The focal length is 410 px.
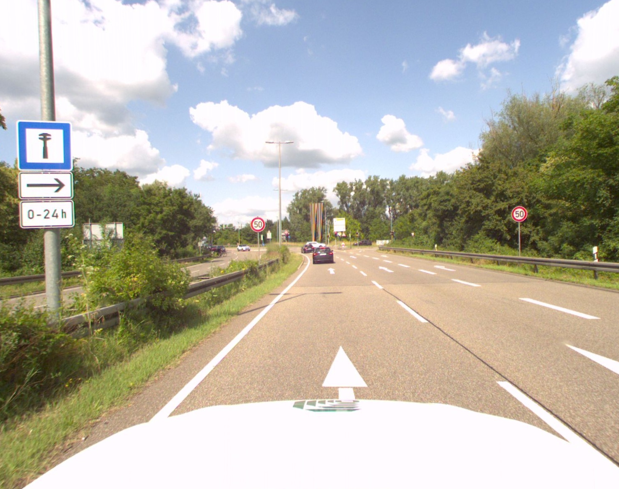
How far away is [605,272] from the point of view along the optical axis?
1477cm

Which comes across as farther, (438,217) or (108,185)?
(108,185)

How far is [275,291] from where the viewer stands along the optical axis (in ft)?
46.5

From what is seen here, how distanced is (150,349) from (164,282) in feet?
4.48

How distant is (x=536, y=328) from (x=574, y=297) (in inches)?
190

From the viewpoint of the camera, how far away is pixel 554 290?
41.3 feet

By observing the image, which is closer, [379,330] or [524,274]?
[379,330]

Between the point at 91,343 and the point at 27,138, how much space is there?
8.70ft

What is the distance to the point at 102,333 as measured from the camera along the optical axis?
18.7ft

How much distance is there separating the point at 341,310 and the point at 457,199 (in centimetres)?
3235

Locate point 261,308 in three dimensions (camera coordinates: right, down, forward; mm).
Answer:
(-1165, 1567, 10091)

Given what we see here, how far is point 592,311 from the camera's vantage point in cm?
864

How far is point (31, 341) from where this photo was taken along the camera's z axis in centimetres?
403

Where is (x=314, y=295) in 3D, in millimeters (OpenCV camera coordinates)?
(181, 1573, 12845)

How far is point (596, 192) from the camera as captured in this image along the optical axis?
61.0 ft

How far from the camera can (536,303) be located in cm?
992

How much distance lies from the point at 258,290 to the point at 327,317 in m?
5.06

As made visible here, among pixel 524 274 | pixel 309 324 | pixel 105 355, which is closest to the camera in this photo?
pixel 105 355

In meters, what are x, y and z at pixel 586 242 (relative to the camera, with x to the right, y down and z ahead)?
(15.70, -0.12, 22.59)

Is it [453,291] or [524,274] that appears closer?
[453,291]

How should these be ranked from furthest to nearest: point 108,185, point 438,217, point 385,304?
point 108,185 → point 438,217 → point 385,304

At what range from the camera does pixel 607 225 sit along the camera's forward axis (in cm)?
1932

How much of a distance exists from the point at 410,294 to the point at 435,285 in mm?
2765
